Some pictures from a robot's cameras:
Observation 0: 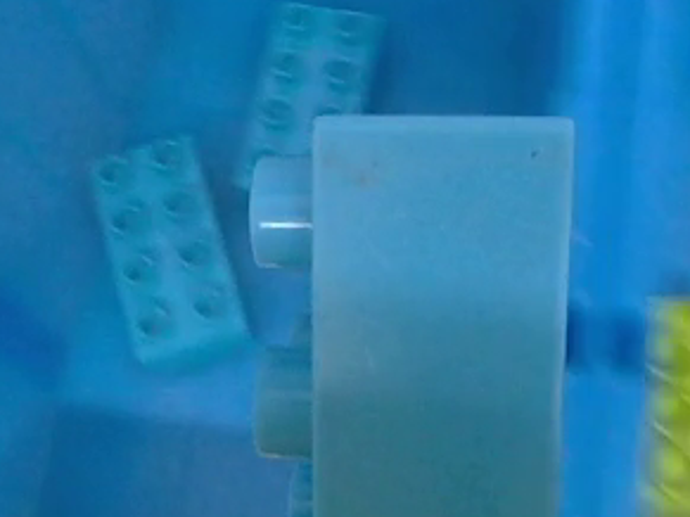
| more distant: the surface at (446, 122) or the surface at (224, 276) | the surface at (224, 276) |
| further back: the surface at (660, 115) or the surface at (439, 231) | the surface at (660, 115) |
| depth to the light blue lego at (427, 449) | 66 mm |
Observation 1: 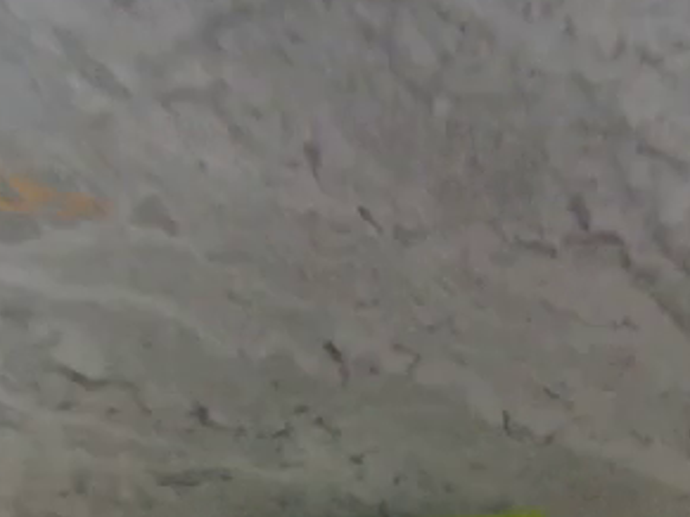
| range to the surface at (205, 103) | 81 mm |
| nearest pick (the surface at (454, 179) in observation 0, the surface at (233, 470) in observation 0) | the surface at (454, 179) in observation 0 |
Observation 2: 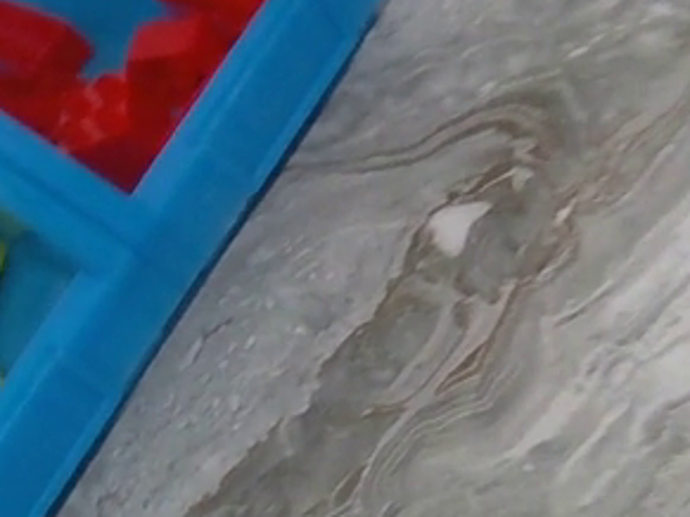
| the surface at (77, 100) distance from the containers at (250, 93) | 88 mm |
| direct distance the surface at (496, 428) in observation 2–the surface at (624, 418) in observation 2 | 38 mm |
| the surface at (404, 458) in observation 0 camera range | 66 mm |
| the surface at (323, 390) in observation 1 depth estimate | 87 mm |
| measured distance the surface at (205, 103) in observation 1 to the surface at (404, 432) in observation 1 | 35 mm |
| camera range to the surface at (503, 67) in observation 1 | 80 mm |
